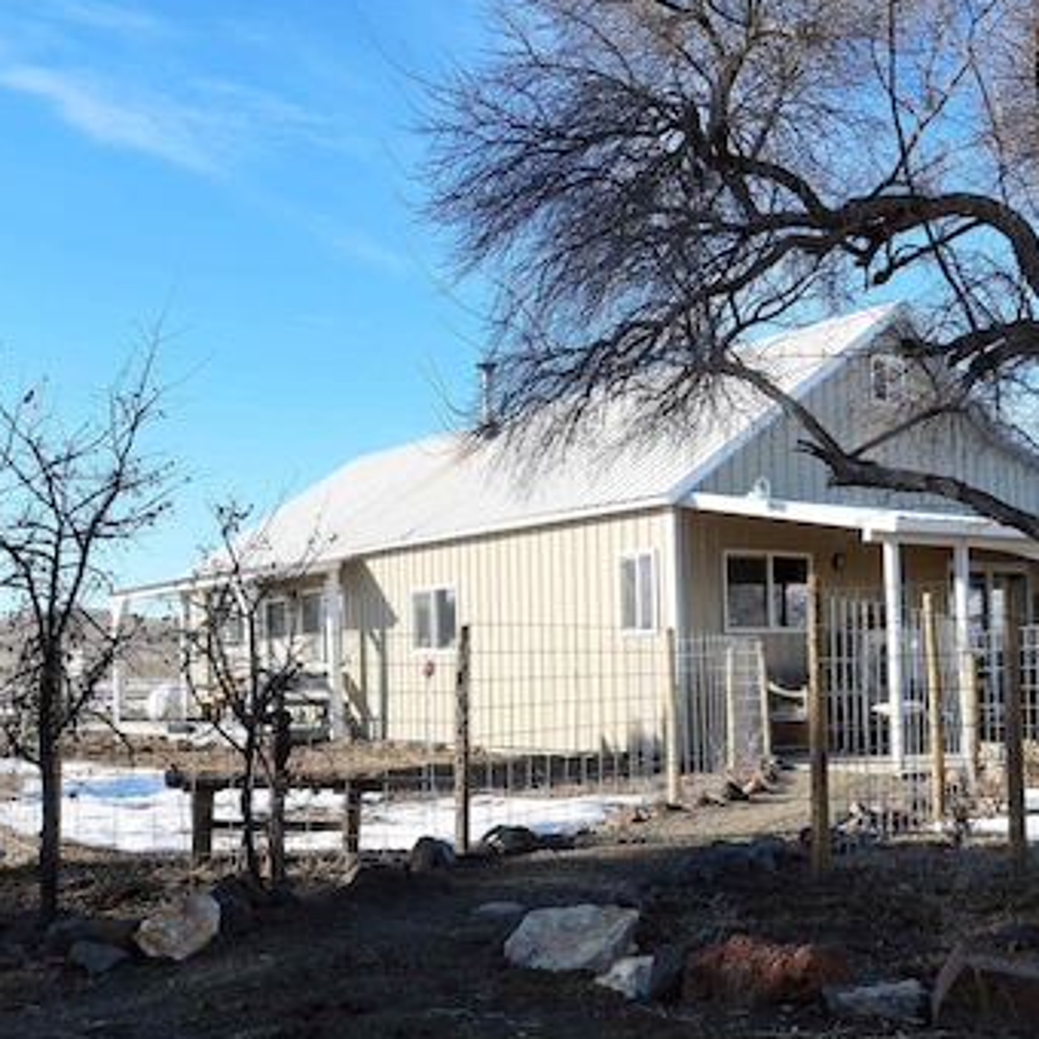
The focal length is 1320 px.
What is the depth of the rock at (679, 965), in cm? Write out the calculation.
Edge pixels: (694, 937), (661, 1002)
True size ≈ 26.7 cm
Size in pixels = √((694 − 661)² + (1002 − 937)²) = 73 px
Depth = focal length × true size / size in pixels = 1320 × 26.7 / 73 = 482.8 cm
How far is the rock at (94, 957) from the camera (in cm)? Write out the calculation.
Edge pixels: (67, 949), (128, 960)
True size ≈ 27.2 cm
Size in pixels = √((128 − 67)² + (960 − 949)²) = 62 px
Depth = focal length × true size / size in pixels = 1320 × 27.2 / 62 = 579.1 cm
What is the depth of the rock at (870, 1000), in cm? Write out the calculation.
Edge pixels: (827, 1007), (927, 998)
True size ≈ 33.4 cm
Size in pixels = √((927 − 827)² + (1007 − 998)²) = 100 px
Depth = focal length × true size / size in pixels = 1320 × 33.4 / 100 = 440.9 cm
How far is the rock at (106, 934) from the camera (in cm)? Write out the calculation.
Edge pixels: (77, 932), (135, 943)
True size ≈ 26.5 cm
Size in pixels = √((135 − 77)² + (943 − 932)²) = 59 px
Depth = focal length × true size / size in pixels = 1320 × 26.5 / 59 = 592.9 cm
